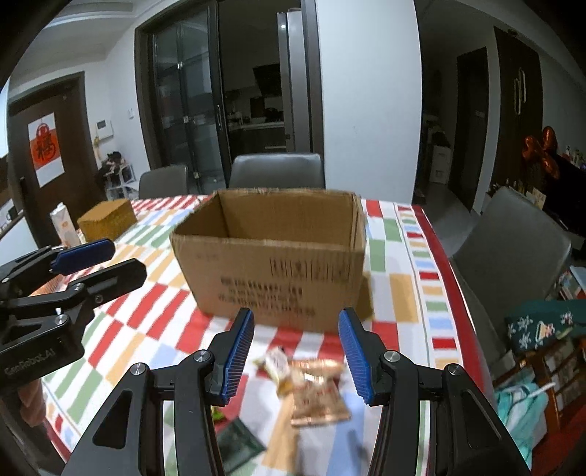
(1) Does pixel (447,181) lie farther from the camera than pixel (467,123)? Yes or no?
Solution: Yes
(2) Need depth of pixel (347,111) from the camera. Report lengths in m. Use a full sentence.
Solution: The distance between the camera and pixel (347,111) comes out to 1.11 m.
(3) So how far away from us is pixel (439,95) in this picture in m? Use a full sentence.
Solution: Pixel (439,95) sits 2.33 m from the camera.
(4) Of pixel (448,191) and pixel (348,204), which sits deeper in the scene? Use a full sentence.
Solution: Comparing how far pixel (448,191) and pixel (348,204) are from the camera, the farther is pixel (448,191).
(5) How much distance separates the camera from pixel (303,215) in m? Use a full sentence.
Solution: The estimated depth of pixel (303,215) from the camera is 0.35 m.
